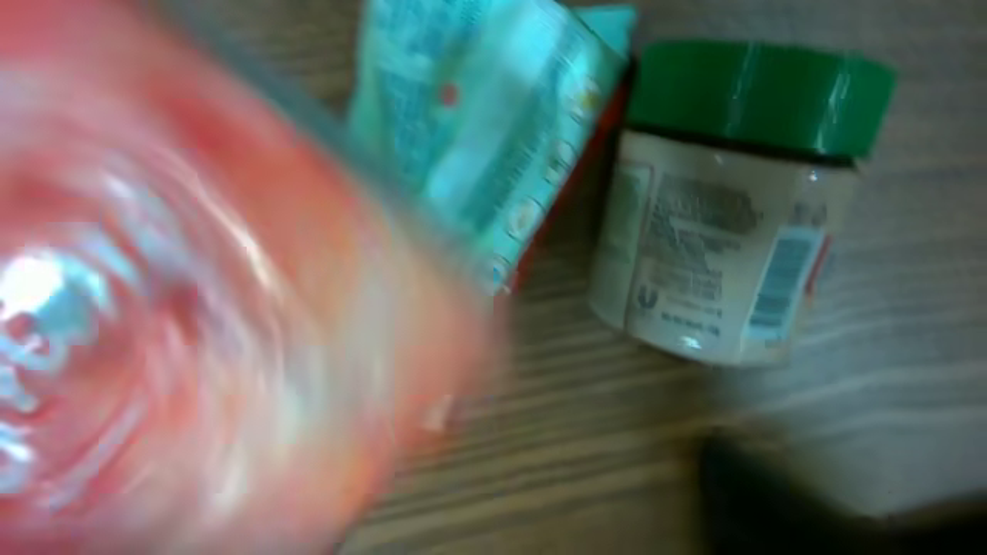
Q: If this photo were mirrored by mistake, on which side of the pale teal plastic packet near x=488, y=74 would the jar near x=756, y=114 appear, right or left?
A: left
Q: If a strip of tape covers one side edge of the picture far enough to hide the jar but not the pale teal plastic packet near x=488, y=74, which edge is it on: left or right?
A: right
